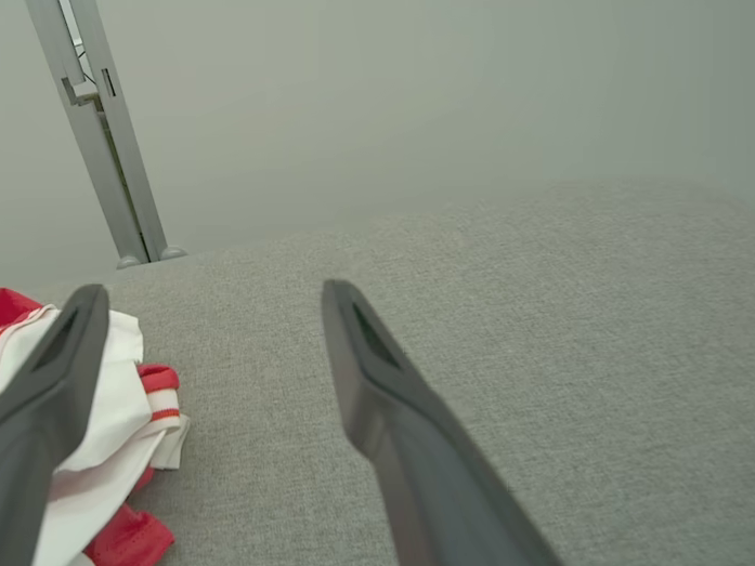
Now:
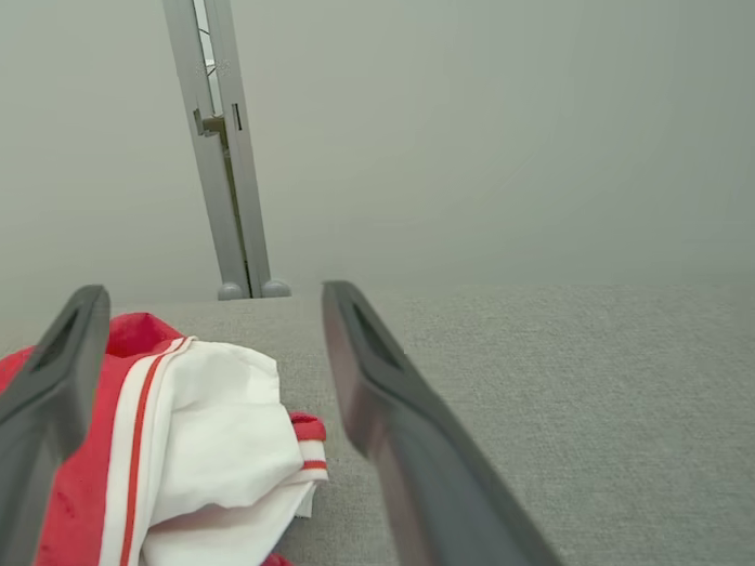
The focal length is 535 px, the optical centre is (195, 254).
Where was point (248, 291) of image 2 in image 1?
[147, 262]
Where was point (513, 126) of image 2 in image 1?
[377, 70]
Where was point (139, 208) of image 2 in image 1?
[21, 189]
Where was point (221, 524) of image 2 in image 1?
[79, 488]
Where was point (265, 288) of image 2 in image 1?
[163, 256]
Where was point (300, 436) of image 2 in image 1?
[149, 388]
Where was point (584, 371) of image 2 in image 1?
[438, 290]
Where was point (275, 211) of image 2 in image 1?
[162, 177]
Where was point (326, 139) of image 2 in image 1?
[202, 98]
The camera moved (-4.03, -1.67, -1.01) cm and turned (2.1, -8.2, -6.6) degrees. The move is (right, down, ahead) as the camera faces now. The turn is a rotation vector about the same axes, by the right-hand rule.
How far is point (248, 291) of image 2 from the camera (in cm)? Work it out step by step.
Match in image 1: (147, 262)
Lens distortion: small
Corrected for the turn = (147, 262) rotated by (-2.1, 8.2, 6.6) degrees = (222, 280)
Disparity in x = 222 - 248 = -26 px
Pixels from centre = 222 - 195 = 27 px
Depth = (focal length × move right - pixels from centre × move ahead) / disparity = (535 × (-4.03) - 27 × (-1.01)) / (-26) = (-2156.05 - (-27.27)) / (-26) = -2128.78 / (-26) = 81.9 cm
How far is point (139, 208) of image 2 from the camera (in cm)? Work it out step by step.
Match in image 1: (21, 189)
Lens distortion: small
Corrected for the turn = (21, 189) rotated by (-2.1, 8.2, 6.6) degrees = (110, 196)
Disparity in x = 110 - 139 = -29 px
Pixels from centre = 110 - 195 = -85 px
Depth = (focal length × move right - pixels from centre × move ahead) / disparity = (535 × (-4.03) - (-85) × (-1.01)) / (-29) = (-2156.05 - 85.85) / (-29) = -2241.9 / (-29) = 77.3 cm
